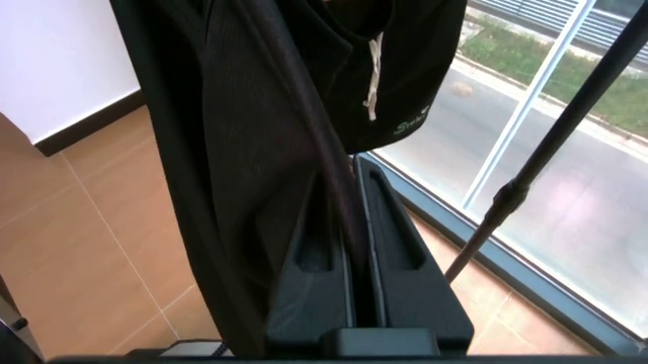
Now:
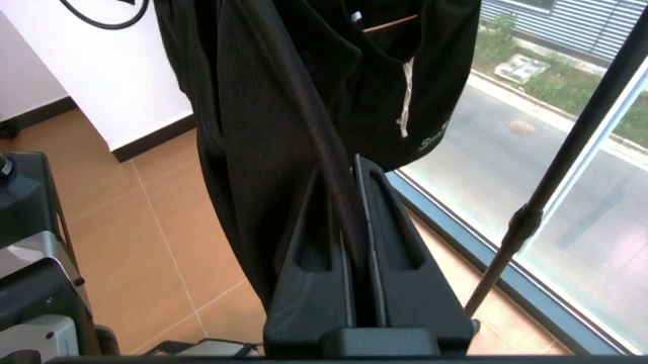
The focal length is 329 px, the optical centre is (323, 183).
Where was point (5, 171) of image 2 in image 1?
out of view
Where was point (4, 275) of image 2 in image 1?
out of view
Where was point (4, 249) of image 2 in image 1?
out of view
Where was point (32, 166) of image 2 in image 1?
out of view
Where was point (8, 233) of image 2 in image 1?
out of view
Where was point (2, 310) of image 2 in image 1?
out of view
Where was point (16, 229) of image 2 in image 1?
out of view
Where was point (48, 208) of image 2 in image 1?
out of view
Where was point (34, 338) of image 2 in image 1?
out of view
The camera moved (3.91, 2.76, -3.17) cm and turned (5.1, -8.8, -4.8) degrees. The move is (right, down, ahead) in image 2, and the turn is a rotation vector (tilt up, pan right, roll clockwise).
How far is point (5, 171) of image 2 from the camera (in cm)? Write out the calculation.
In image 1: out of view, so can't triangulate
Depth by eye ≈ 46.4 cm
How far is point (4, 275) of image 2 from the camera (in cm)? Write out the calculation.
In image 1: out of view, so can't triangulate
Depth by eye ≈ 37.9 cm
